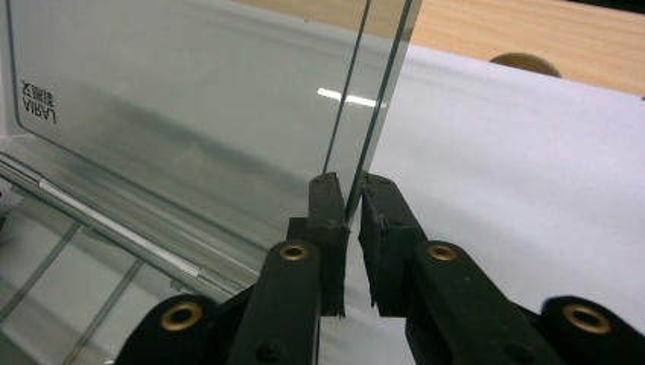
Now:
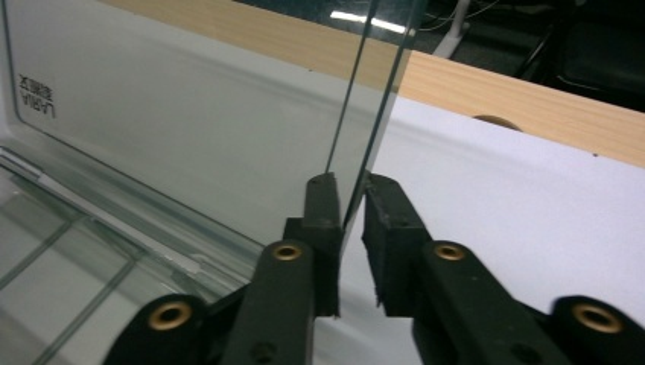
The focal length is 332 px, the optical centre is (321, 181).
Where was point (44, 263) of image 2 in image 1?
[64, 261]
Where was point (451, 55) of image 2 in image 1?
out of view
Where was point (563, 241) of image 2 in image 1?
[592, 208]
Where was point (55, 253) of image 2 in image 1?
[72, 250]
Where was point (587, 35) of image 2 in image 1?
out of view
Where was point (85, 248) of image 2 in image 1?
[98, 244]
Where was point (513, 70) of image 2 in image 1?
out of view
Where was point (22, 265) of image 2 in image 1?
[45, 263]
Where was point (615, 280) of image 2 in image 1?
out of view
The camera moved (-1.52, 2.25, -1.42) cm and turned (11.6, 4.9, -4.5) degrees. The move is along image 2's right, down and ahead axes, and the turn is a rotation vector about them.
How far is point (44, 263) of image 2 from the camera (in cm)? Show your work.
Same point in image 1: (64, 261)
Lens distortion: small
With the camera's turn undone = (64, 261) rotated by (-11.6, -4.9, 4.5) degrees = (-15, 321)
Disparity in x = -15 - 44 = -59 px
Pixels from centre = -15 - 321 = -336 px
Depth = (focal length * move right - pixels from centre * move ahead) / disparity = (332 * (-1.52) - (-336) * (-1.42)) / (-59) = (-504.64 - 477.12) / (-59) = -981.76 / (-59) = 16.6 cm
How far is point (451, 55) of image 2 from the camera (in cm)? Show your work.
Same point in image 1: out of view, so can't triangulate
Depth by eye ~ 136.5 cm
